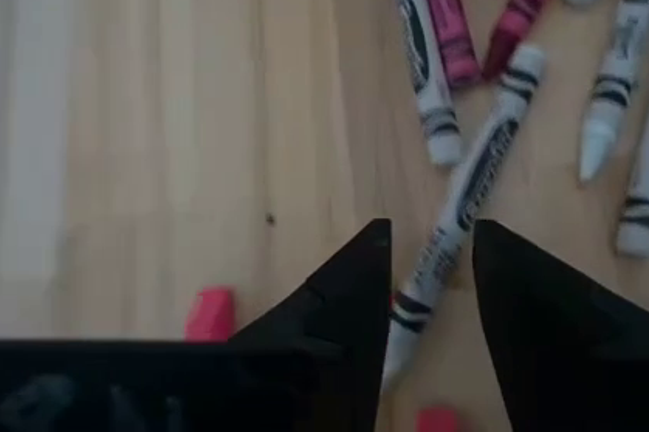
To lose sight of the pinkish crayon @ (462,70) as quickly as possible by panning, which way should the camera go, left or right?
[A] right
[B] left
B
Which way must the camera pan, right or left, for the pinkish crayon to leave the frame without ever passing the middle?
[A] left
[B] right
A
